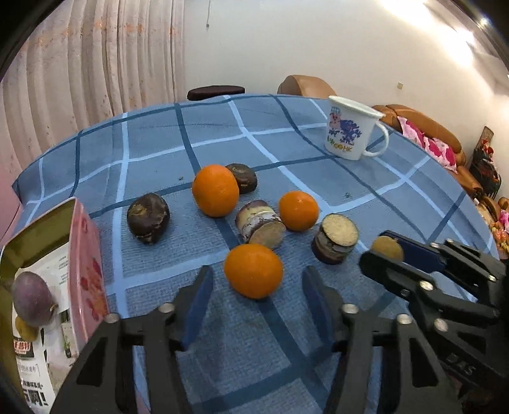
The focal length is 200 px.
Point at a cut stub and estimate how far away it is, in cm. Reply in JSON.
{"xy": [258, 224], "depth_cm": 14.1}
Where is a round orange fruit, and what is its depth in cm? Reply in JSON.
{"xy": [214, 189], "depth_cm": 16.0}
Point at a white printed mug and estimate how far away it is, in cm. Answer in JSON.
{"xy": [352, 121], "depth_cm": 25.1}
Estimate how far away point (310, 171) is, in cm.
25.5
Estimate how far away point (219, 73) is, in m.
1.89
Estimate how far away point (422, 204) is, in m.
0.23
